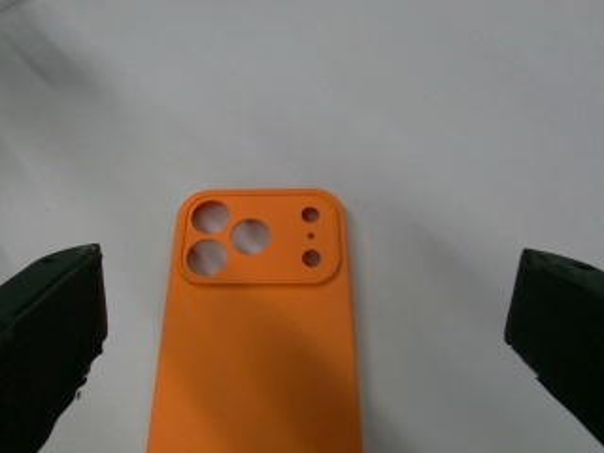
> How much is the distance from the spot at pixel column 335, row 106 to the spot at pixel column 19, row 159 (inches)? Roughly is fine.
7
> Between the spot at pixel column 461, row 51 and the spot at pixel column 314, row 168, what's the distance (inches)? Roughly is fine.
5
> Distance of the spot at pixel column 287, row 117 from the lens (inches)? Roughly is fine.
9
